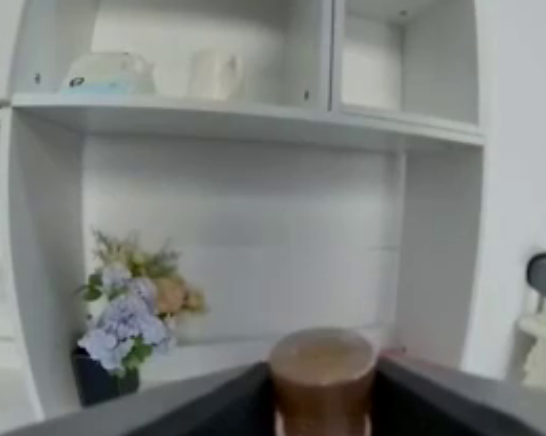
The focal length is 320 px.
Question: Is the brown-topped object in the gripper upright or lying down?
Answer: It is upright between the gripper's jaws.

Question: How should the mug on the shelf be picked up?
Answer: Gently, by its handle.

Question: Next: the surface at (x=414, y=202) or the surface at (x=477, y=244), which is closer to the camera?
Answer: the surface at (x=477, y=244)

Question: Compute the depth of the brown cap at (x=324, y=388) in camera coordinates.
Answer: 3.7 inches

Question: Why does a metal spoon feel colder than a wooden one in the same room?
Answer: Metal conducts heat away from your hand faster than wood does.

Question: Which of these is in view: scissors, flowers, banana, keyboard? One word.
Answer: Flowers

